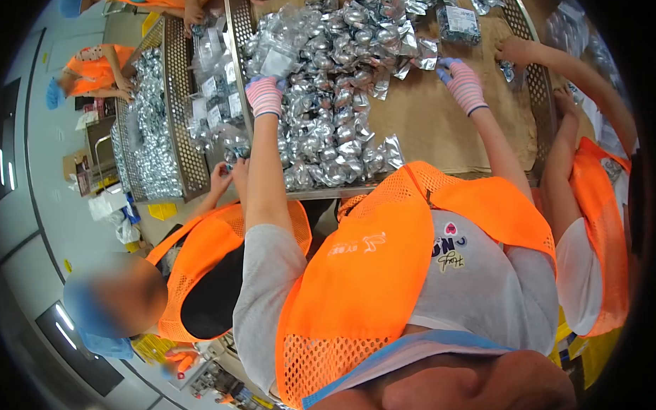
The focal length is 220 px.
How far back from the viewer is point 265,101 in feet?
1.363

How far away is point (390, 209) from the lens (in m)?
0.314

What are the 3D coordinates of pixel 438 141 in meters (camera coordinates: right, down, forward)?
(0.294, -0.166, 0.500)

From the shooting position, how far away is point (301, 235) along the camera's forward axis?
0.781 metres

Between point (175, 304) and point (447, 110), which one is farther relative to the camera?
point (447, 110)

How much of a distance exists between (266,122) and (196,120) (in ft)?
1.515

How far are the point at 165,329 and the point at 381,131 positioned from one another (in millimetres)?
768

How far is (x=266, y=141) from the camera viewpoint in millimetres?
396

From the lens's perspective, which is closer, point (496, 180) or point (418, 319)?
point (418, 319)

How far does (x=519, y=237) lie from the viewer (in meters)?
0.219

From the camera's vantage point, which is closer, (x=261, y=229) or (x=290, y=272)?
(x=290, y=272)

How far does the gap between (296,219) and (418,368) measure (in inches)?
29.15

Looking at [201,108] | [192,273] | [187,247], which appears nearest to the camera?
[192,273]

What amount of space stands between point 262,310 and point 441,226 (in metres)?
0.245

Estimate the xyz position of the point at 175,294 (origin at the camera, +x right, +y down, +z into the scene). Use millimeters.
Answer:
(-358, 214, 387)

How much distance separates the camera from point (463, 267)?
20.1cm

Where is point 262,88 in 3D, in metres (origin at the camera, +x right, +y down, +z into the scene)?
(-0.140, -0.256, 0.410)

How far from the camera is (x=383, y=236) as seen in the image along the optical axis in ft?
0.860

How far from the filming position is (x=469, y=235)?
0.231 meters

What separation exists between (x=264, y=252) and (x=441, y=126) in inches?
20.13

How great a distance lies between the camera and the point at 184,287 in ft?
1.284

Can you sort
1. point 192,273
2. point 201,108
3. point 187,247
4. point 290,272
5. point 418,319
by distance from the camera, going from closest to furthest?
point 418,319, point 290,272, point 192,273, point 187,247, point 201,108

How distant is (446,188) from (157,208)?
289.1cm
